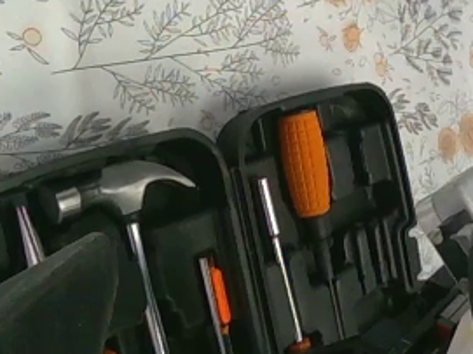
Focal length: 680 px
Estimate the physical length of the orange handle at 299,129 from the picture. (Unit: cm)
6.1 cm.
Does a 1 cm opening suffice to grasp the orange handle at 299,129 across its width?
No.
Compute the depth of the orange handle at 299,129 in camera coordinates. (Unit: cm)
39.5 cm.
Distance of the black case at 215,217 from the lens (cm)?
34.9 cm.
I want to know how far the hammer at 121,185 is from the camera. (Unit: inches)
12.3 in.
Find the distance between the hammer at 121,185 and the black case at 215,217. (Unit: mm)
56 mm.
